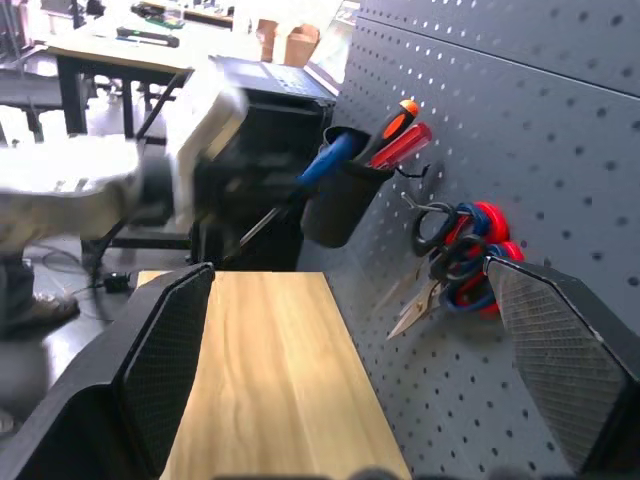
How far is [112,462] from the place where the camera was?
63 millimetres

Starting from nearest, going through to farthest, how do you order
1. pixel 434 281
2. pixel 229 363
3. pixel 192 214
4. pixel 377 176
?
pixel 192 214 < pixel 434 281 < pixel 377 176 < pixel 229 363

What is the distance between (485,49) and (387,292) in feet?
0.868

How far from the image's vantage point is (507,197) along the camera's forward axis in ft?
0.944

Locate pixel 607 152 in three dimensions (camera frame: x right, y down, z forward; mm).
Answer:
(165, -50, 220)

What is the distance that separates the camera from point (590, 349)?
0.068 m

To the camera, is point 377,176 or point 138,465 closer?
point 138,465

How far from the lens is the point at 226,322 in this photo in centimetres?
53.5

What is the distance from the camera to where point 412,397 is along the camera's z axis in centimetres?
40.1

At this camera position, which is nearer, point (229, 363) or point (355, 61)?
point (229, 363)

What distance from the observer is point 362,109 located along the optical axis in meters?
0.542

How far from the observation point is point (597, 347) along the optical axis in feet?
0.218

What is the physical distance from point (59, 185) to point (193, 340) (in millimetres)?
211

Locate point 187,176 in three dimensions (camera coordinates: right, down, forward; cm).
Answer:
(-8.6, -4.3, 26.4)

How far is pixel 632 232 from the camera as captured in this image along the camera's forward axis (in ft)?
0.682

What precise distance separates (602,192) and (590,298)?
0.188 m

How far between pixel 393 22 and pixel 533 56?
0.240 metres

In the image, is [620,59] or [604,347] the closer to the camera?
[604,347]

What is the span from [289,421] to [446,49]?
409 millimetres

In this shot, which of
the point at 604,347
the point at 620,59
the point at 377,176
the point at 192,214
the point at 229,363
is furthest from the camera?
the point at 229,363

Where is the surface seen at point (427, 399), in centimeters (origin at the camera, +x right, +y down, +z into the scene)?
(10.8, 15.3, 37.7)

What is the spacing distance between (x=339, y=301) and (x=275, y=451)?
0.252 m

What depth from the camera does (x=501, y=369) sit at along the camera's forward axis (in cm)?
28.8
